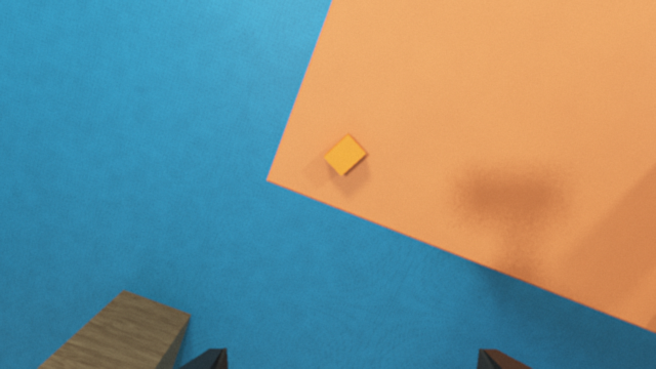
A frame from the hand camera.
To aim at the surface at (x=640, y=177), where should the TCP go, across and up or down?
30.5cm right, 1.3cm up
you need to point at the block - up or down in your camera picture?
up
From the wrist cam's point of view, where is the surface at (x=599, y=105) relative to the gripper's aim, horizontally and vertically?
25.3cm right, 8.4cm up
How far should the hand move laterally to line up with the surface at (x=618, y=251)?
29.9cm right
